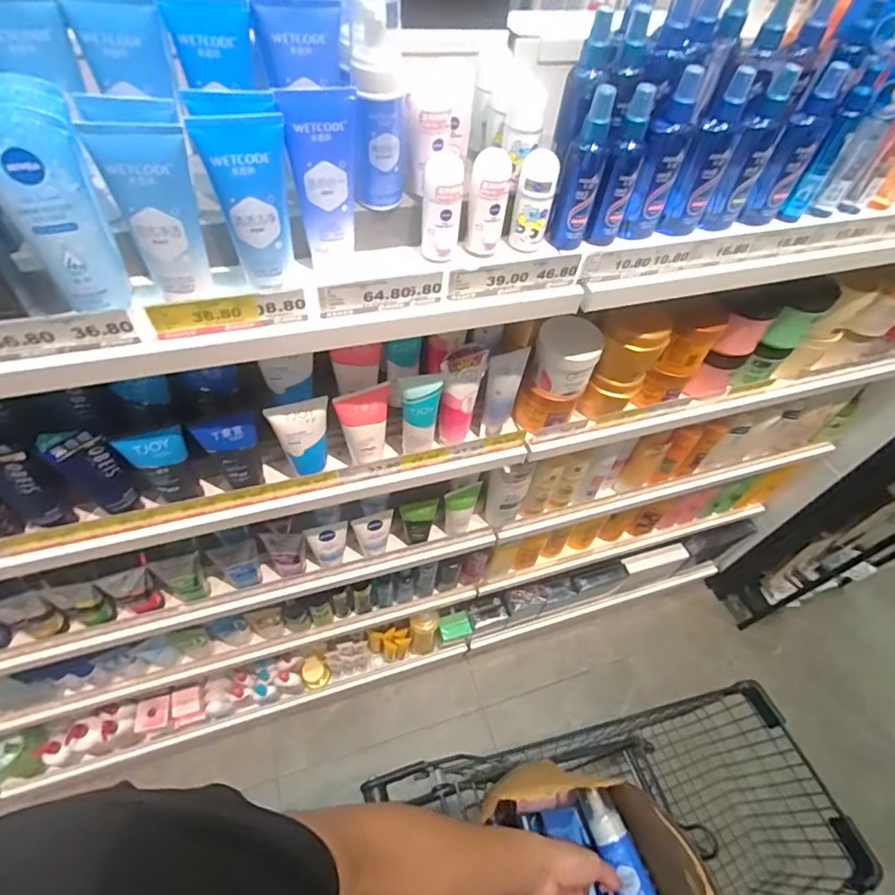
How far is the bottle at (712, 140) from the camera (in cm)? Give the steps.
Edges: (747, 65), (672, 236)
Real size ≈ 21.9 cm
Size in pixels = √((747 − 672)² + (236 − 65)²) = 187 px
Focal length ≈ 510 px
Distance from the camera = focal length × real size / size in pixels = 510 × 21.9 / 187 = 59.7 cm
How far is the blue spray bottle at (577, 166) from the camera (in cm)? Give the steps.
Edges: (606, 83), (559, 249)
Real size ≈ 19.1 cm
Size in pixels = √((606 − 559)² + (249 − 83)²) = 173 px
Distance from the camera = focal length × real size / size in pixels = 510 × 19.1 / 173 = 56.3 cm
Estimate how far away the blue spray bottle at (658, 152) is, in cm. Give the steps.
Edges: (693, 64), (634, 240)
Real size ≈ 21.2 cm
Size in pixels = √((693 − 634)² + (240 − 64)²) = 186 px
Distance from the camera = focal length × real size / size in pixels = 510 × 21.2 / 186 = 58.1 cm
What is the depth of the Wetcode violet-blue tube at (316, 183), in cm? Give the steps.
Edges: (314, 87), (350, 254)
Real size ≈ 16.1 cm
Size in pixels = √((350 − 314)² + (254 − 87)²) = 171 px
Distance from the camera = focal length × real size / size in pixels = 510 × 16.1 / 171 = 48.0 cm
